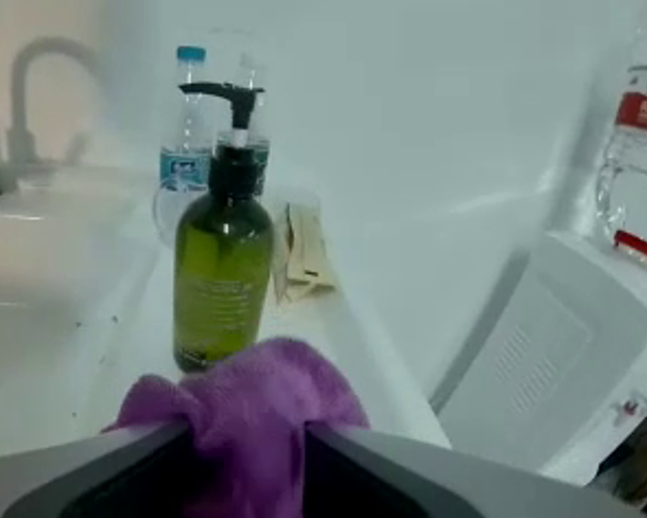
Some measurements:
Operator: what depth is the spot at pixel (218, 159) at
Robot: 167 mm
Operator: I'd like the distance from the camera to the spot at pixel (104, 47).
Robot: 343 mm
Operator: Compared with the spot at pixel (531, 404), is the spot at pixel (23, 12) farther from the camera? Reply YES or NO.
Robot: NO
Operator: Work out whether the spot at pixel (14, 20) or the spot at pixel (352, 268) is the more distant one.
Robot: the spot at pixel (352, 268)
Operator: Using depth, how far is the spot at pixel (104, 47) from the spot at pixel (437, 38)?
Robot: 477 mm
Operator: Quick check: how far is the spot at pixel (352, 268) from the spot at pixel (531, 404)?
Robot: 428 mm
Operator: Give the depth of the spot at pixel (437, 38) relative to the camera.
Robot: 449 mm
